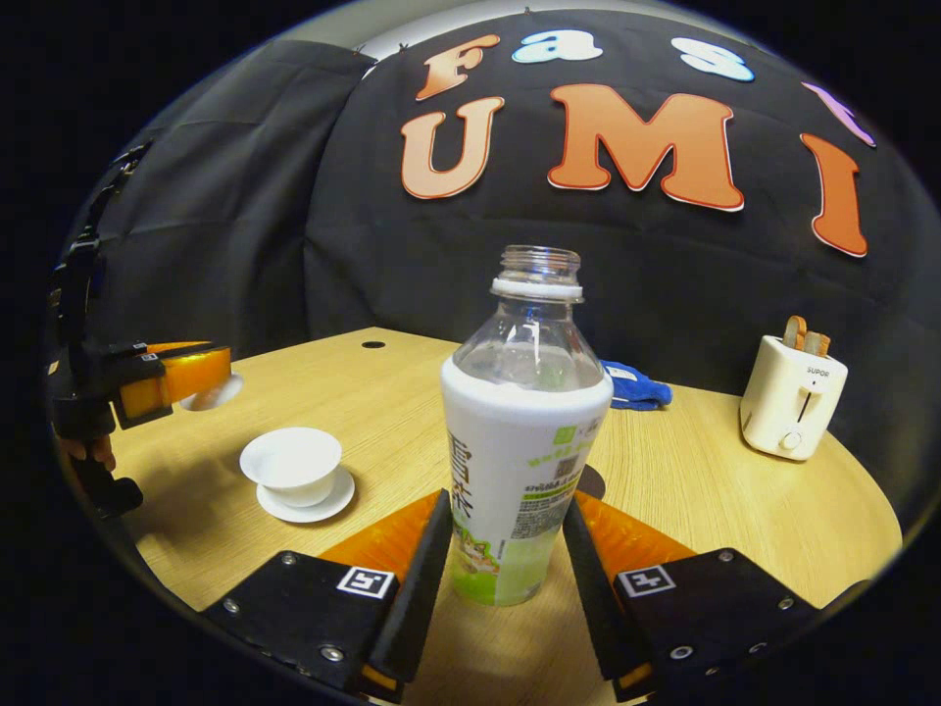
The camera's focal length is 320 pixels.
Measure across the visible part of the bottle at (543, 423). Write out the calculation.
Actual size ≈ 4.9 cm
Opposite edges: (448, 428), (603, 420)
Size in pixels = sqrt((603 - 448)^2 + (428 - 420)^2) = 155 px
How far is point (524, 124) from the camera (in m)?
0.45
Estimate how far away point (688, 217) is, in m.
0.41
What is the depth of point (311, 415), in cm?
37.9
